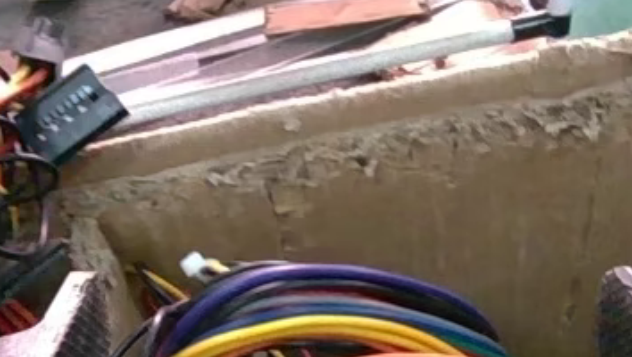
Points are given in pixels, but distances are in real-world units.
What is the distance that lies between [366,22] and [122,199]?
107.2 centimetres

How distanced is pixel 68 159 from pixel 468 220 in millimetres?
104

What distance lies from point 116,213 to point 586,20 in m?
1.790

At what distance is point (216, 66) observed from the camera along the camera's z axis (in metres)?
1.197

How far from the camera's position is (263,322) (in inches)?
5.54

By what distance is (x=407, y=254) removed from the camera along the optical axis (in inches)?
8.42

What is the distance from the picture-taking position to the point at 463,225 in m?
0.211

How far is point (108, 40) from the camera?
1.307 metres

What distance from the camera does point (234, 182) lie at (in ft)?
0.632

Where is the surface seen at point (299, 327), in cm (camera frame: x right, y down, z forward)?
(-0.3, 2.7, 13.9)

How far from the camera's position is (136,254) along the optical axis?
19.8cm

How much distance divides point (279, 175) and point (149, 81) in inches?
40.91

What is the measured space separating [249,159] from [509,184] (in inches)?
2.69

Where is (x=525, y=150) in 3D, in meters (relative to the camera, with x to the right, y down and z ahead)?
(0.052, -0.007, 0.198)

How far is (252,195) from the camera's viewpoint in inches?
7.67

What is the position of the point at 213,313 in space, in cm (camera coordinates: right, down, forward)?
(-1.9, 2.5, 14.4)

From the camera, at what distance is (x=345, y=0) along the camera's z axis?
50.04 inches

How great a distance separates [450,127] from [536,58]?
26 millimetres
